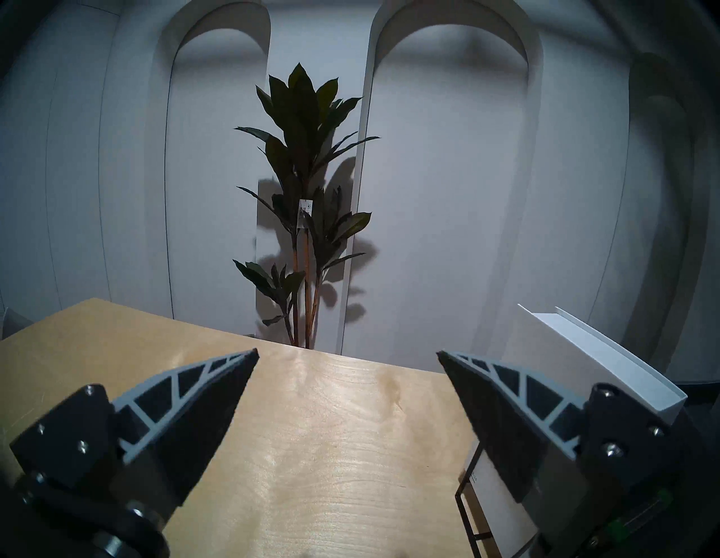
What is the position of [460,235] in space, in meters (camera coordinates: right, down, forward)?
(0.573, -0.226, 1.436)

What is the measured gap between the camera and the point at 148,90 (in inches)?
51.93

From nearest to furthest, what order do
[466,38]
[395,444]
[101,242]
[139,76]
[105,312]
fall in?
[395,444] < [105,312] < [466,38] < [139,76] < [101,242]

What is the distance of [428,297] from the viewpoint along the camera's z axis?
1562 millimetres

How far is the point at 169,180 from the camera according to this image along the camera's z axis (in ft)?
5.385

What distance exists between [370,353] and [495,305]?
79.9 cm

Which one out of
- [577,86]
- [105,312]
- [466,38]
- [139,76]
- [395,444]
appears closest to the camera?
[395,444]

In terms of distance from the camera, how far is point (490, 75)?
1195 millimetres

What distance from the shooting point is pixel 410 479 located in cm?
32.4

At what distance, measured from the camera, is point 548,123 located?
41.75 inches

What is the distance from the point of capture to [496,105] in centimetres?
123.0

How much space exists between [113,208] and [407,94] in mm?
1915

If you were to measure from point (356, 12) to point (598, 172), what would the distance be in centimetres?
134.2

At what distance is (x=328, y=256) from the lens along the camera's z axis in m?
1.311

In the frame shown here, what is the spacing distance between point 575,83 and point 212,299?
2396 millimetres

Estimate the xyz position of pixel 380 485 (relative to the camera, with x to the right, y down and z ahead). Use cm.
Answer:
(3.4, 26.0, 31.4)

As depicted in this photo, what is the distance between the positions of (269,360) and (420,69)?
1497mm

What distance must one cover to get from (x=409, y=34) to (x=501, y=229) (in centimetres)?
111.6

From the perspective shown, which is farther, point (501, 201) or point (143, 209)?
point (143, 209)

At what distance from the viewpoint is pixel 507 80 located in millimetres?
1185

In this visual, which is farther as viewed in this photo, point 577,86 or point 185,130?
point 185,130

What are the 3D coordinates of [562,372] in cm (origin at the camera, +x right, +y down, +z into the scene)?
(15.6, 7.1, 18.3)

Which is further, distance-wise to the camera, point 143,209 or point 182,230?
point 182,230
